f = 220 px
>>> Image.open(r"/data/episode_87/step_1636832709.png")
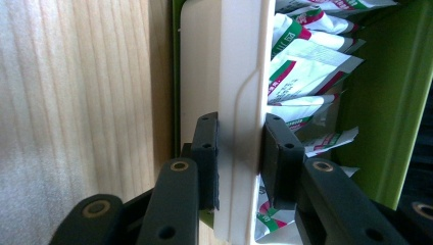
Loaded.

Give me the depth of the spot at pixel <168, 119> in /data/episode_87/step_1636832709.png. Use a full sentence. The camera's distance to the spot at pixel <168, 119> in /data/episode_87/step_1636832709.png comes out to 5.2 inches.
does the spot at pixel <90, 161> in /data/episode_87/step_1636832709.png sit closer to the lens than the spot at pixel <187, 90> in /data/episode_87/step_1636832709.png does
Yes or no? Yes
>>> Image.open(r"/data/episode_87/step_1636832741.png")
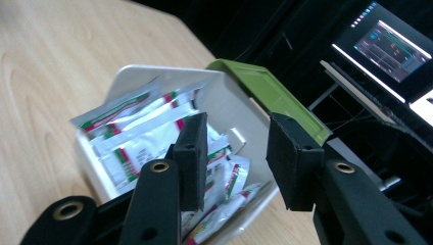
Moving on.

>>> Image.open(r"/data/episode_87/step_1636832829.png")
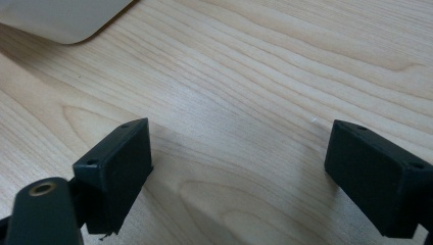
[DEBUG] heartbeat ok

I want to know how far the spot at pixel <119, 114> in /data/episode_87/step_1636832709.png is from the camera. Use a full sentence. The estimated depth of the spot at pixel <119, 114> in /data/episode_87/step_1636832709.png from the camera is 3.9 inches.
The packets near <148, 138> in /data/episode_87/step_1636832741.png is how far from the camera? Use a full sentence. The distance between the lens and the packets near <148, 138> in /data/episode_87/step_1636832741.png is 6.9 inches.
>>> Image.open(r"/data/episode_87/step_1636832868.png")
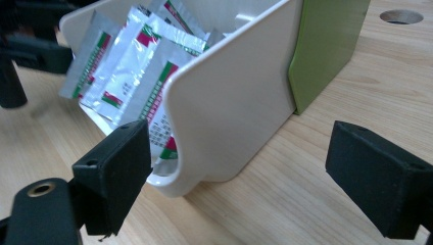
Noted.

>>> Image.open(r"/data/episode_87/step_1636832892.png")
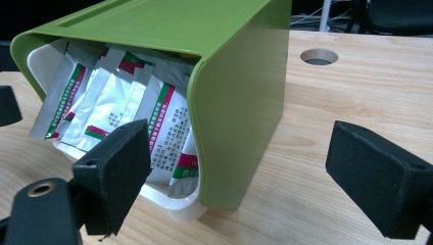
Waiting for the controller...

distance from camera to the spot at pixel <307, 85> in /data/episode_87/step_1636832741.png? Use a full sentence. Relative to the camera, the spot at pixel <307, 85> in /data/episode_87/step_1636832741.png sits at a depth of 71.0 inches.
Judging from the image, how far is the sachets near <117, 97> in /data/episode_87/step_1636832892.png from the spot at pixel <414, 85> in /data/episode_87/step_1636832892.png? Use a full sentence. The sachets near <117, 97> in /data/episode_87/step_1636832892.png and the spot at pixel <414, 85> in /data/episode_87/step_1636832892.png are 11.7 inches apart.
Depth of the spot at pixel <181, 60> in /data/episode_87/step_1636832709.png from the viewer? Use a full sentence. The camera is separated from the spot at pixel <181, 60> in /data/episode_87/step_1636832709.png by 5.0 inches.
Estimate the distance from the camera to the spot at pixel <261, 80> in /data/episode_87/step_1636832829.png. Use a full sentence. The spot at pixel <261, 80> in /data/episode_87/step_1636832829.png has a depth from the camera of 4.8 inches.
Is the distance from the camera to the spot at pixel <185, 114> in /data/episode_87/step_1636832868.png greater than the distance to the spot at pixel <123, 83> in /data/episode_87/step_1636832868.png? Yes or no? No
